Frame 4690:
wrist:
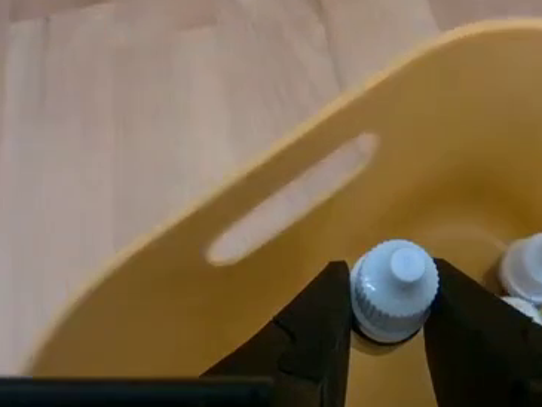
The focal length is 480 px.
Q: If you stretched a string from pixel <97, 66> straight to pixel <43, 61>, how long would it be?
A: about 0.9 inches
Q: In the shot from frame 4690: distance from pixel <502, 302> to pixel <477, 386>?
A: about 0.6 inches
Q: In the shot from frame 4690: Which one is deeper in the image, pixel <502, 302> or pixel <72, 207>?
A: pixel <72, 207>
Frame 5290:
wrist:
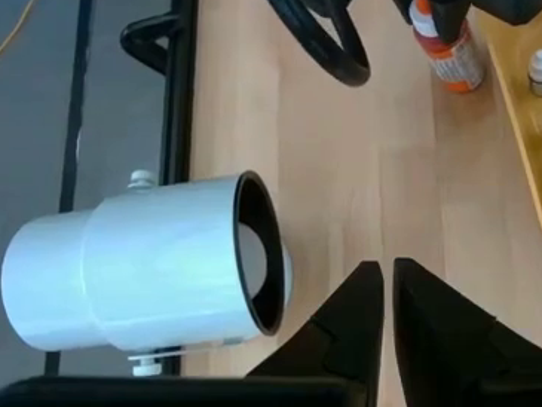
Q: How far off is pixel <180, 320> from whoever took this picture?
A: about 11.4 inches
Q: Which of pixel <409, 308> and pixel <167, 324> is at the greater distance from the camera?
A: pixel <167, 324>
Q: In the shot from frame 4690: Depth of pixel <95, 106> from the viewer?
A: about 7.6 inches
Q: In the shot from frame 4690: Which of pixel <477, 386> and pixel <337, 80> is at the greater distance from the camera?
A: pixel <337, 80>
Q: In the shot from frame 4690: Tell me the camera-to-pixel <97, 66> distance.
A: about 7.9 inches
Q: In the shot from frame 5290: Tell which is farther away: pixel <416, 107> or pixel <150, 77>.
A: pixel <150, 77>
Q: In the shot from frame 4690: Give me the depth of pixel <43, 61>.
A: about 8.1 inches
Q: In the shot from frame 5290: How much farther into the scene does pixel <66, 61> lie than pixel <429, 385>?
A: about 76.7 inches
